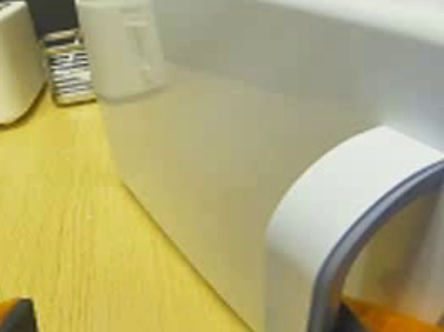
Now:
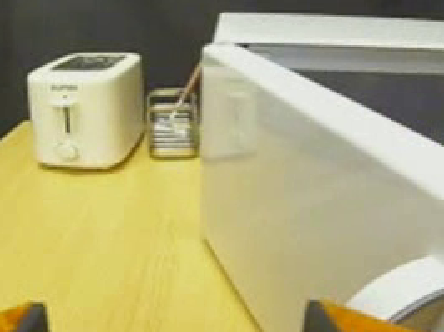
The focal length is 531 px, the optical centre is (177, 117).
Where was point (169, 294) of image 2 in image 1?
[90, 246]
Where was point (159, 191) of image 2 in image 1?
[68, 140]
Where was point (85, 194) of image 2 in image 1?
out of view
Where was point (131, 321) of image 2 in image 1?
[51, 283]
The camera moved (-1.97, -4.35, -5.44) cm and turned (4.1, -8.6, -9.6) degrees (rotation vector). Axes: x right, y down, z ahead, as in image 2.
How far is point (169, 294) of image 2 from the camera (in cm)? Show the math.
Same point in image 1: (90, 246)
Lens distortion: too large to triangulate
Depth by eye ~ 43.1 cm
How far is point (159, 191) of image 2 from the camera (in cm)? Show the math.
Same point in image 1: (68, 140)
Lens distortion: too large to triangulate
Depth by eye ~ 64.0 cm
